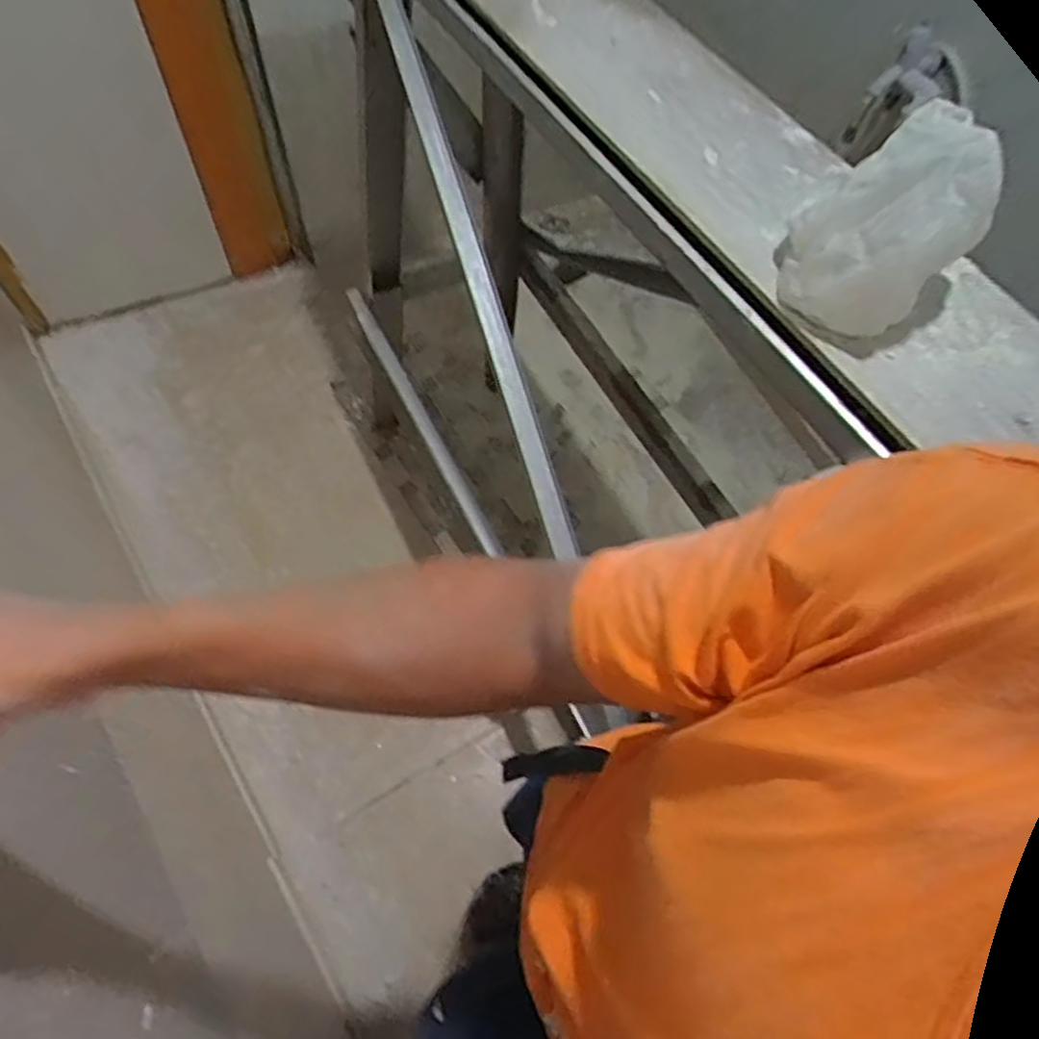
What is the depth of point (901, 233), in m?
0.518
